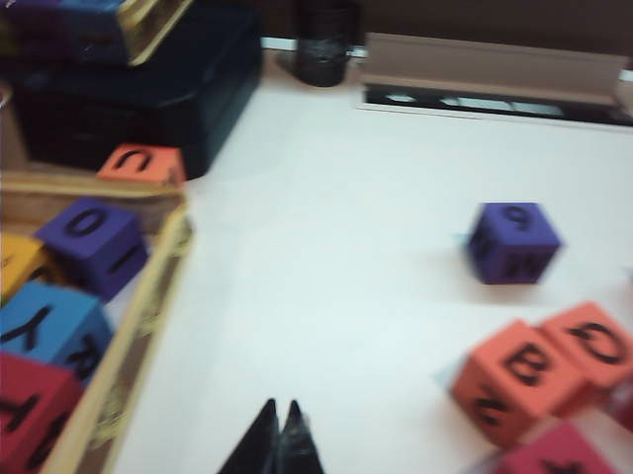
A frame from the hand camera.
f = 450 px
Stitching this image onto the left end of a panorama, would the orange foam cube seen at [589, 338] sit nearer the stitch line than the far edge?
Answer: yes
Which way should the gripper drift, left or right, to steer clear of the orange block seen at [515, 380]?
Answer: left
